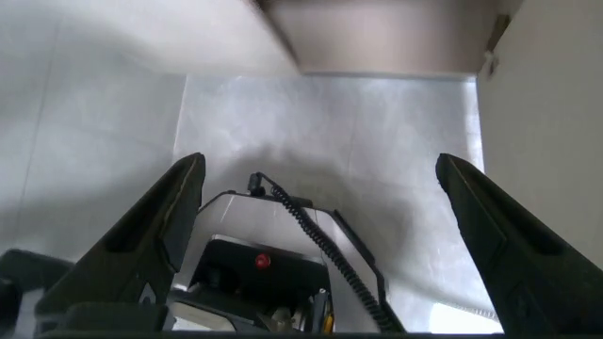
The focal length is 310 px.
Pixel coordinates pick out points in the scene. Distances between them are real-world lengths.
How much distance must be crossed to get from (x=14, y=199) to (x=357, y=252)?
67.0cm

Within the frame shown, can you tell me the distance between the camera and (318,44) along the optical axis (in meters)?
0.72

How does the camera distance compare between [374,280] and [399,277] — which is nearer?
[374,280]

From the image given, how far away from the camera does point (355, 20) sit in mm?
691

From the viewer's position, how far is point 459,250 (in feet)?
2.32

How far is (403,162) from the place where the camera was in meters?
0.76

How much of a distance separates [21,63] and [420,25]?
77.4cm

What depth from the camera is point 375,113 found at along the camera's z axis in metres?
0.79

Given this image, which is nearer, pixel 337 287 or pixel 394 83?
pixel 337 287

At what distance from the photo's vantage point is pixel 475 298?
70.1 centimetres

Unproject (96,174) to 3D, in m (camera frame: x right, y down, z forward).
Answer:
(-0.499, 0.016, 0.744)

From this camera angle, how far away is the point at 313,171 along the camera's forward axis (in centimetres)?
83.1

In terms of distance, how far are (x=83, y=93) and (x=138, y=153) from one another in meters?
0.21

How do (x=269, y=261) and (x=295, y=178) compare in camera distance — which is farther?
(x=295, y=178)

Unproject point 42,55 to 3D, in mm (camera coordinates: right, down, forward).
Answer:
(-494, -216, 584)

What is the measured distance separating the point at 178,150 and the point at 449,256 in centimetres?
80.9

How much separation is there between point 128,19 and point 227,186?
1.598ft

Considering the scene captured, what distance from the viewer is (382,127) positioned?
0.78 metres

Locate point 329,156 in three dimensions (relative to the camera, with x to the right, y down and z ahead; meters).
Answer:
(0.073, -0.030, 0.820)

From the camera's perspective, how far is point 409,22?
655mm

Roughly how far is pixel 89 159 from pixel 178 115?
29.6 centimetres
